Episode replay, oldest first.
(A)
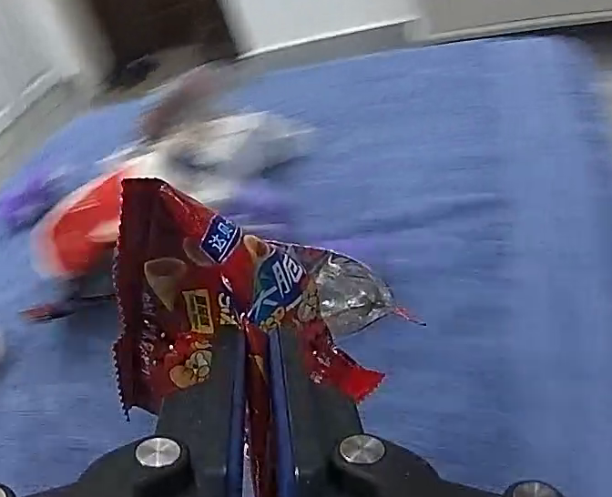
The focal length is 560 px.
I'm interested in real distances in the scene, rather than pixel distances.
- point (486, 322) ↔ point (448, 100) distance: 0.217 meters
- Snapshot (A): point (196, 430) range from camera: 0.083 meters
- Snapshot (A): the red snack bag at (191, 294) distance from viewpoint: 0.107 meters
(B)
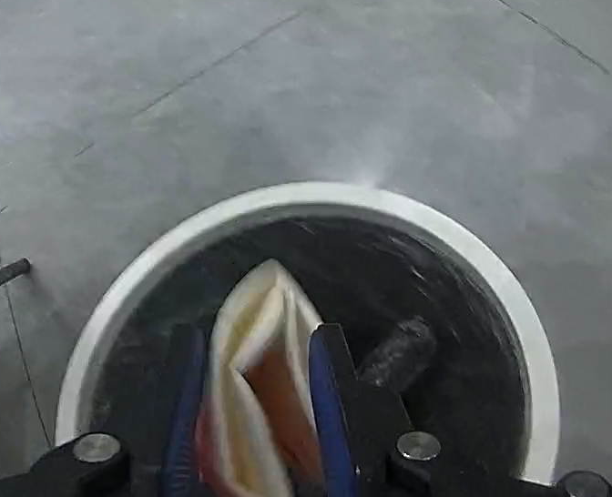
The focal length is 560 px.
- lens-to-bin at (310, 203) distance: 0.310 meters
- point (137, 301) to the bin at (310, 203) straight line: 0.113 meters
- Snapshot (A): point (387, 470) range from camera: 0.077 meters
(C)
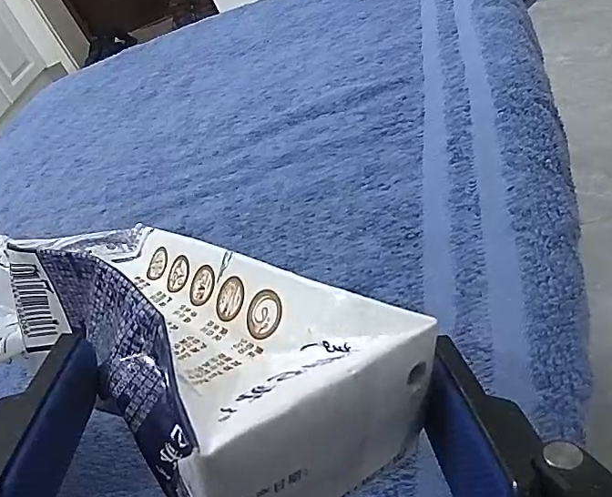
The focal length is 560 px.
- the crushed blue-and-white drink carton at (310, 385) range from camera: 0.094 meters
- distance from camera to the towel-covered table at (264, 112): 0.367 meters
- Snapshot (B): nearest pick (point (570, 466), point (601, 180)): Point (570, 466)
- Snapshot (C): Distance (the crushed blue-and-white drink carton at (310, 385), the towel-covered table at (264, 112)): 0.297 meters
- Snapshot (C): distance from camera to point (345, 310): 0.109 meters
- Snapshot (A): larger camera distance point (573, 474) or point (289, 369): Point (573, 474)
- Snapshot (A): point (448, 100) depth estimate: 0.405 meters
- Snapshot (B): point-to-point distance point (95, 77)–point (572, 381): 0.832 meters
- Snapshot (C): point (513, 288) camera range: 0.198 meters
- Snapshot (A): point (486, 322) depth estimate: 0.245 meters
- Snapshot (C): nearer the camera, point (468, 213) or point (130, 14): Point (468, 213)
